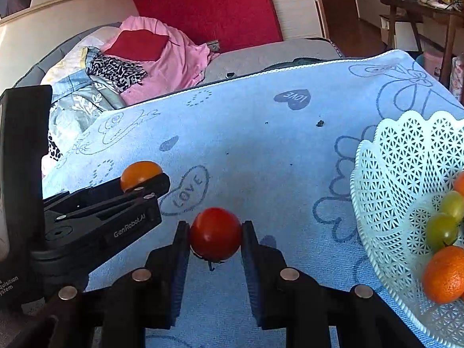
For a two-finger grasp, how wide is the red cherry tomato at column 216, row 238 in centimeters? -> 2.9 cm
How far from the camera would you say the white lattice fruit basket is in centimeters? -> 17.4 cm
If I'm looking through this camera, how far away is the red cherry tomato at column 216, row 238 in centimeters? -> 11.2 cm
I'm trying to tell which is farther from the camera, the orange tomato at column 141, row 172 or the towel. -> the towel
